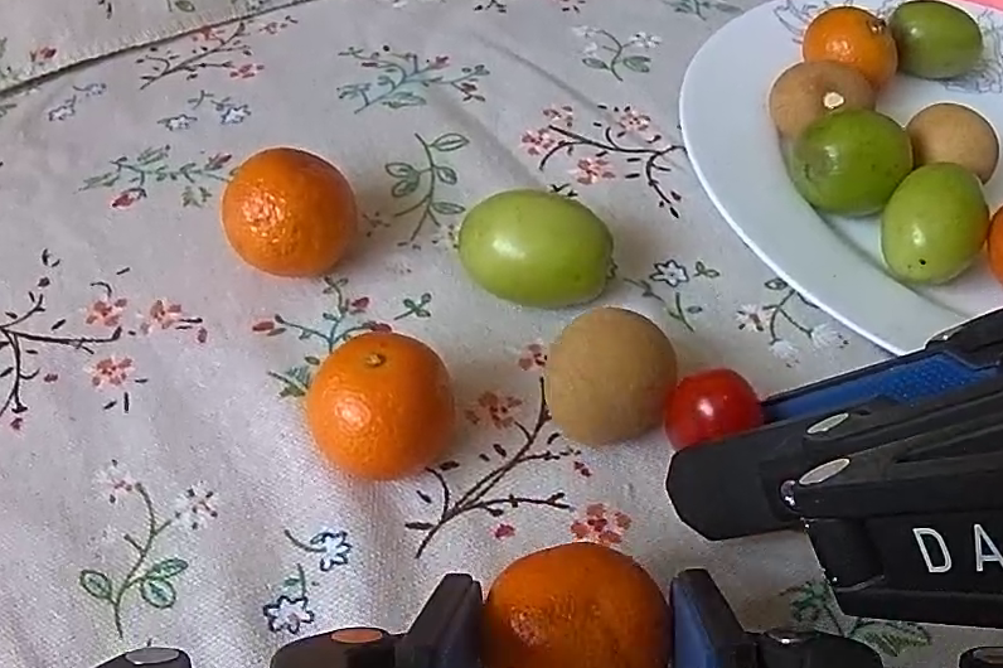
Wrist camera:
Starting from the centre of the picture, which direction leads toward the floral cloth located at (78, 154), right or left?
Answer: Left.
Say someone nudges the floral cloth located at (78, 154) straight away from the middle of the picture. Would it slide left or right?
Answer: Left.
